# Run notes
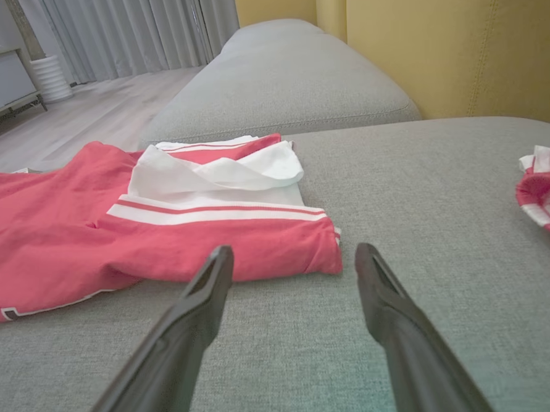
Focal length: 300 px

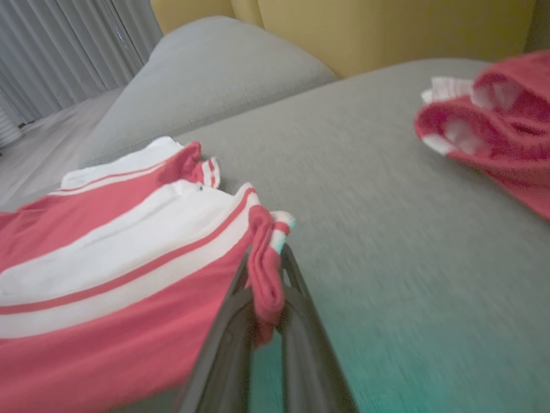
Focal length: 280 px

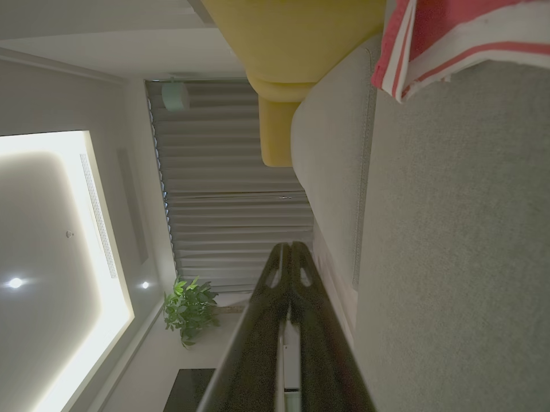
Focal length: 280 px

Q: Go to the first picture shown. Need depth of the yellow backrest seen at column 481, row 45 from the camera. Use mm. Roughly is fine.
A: Approximately 457 mm
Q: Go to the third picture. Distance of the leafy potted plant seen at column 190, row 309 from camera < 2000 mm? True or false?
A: False
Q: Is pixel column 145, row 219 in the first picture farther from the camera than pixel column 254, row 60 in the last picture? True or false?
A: False
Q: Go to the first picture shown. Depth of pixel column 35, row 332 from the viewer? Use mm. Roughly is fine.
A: Approximately 172 mm
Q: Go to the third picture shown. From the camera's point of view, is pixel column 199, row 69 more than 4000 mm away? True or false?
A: False
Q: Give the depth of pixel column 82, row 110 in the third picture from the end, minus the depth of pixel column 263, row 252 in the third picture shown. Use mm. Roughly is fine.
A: -1604 mm
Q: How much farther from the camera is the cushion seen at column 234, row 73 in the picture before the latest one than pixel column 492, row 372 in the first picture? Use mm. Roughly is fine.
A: 475 mm
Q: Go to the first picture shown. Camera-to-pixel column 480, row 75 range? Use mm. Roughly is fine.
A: Approximately 475 mm
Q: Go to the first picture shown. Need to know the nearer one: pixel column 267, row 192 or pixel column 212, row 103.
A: Pixel column 267, row 192
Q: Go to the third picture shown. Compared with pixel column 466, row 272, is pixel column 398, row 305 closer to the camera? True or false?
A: False
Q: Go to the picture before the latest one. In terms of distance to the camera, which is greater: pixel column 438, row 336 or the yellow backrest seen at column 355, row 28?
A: The yellow backrest seen at column 355, row 28
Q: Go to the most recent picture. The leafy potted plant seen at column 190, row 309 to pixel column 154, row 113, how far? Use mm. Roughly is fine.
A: Approximately 2427 mm
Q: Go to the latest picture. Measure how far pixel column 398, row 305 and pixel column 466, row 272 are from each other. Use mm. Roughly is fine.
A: Approximately 107 mm
